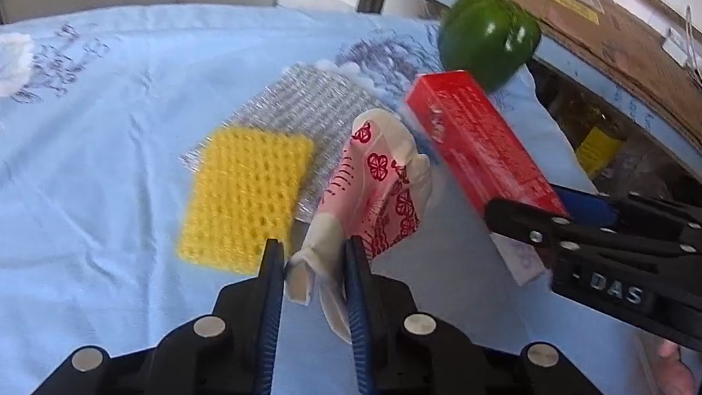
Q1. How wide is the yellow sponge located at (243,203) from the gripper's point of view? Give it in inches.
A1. Just about 2.2 in.

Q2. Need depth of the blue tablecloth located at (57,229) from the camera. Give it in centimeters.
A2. About 18.5 cm.

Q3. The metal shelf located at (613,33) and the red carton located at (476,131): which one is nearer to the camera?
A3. The red carton is closest.

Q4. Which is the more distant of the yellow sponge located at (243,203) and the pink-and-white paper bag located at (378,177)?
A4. The yellow sponge, I'd say.

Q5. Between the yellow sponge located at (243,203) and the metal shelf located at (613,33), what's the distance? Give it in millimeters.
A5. Straight line: 566 mm.

